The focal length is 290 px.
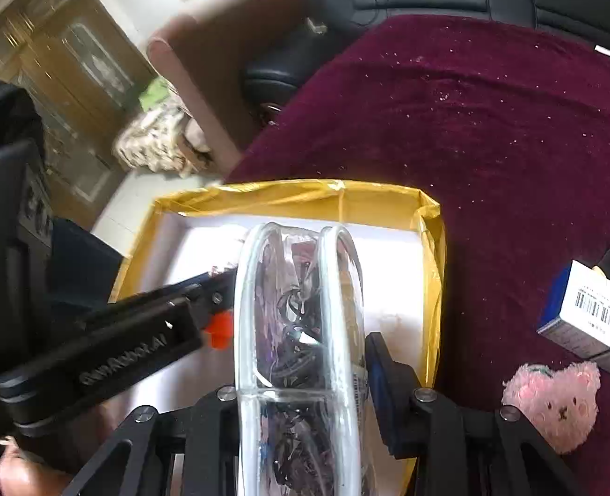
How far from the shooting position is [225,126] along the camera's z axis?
1.16 meters

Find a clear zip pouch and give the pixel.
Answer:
(299,362)

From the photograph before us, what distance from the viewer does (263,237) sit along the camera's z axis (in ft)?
0.34

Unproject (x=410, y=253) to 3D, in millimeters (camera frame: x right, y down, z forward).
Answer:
(64, 3, 166)

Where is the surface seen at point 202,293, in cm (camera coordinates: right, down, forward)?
(-4.8, 2.1, 12.7)

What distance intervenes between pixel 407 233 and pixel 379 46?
331 millimetres

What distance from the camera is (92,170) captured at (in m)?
2.14

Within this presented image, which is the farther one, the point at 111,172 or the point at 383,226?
the point at 111,172

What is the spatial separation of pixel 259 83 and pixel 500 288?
117.9 cm

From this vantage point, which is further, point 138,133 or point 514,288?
point 138,133

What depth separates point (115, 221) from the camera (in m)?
2.05

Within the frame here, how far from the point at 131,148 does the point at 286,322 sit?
2.23m

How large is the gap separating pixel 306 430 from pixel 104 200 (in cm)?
302.3

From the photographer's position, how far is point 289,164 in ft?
0.85

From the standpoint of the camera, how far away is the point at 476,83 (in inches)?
9.09

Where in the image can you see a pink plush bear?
(555, 403)

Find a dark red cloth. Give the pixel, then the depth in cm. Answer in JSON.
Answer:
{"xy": [514, 128], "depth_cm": 18.7}

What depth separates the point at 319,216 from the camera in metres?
0.18

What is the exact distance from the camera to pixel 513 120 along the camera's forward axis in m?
0.19

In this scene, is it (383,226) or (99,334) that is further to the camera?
(383,226)
